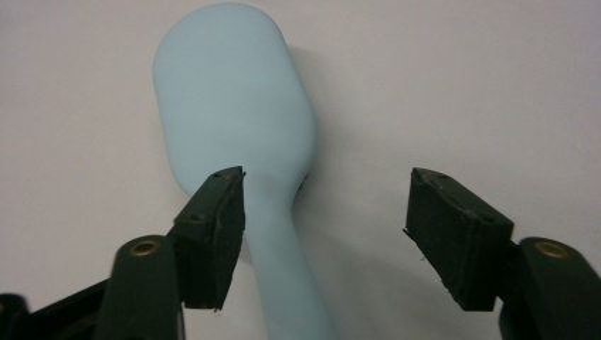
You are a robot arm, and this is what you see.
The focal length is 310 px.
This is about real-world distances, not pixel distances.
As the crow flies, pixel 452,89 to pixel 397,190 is 67 mm.
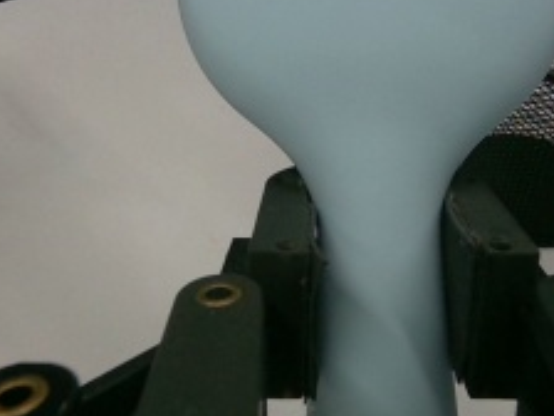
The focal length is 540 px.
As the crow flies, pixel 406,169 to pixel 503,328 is 28 mm.
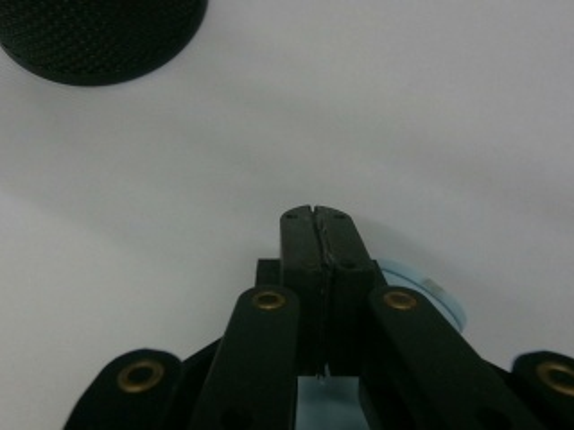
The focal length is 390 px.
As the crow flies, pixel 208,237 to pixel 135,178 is 32 mm.
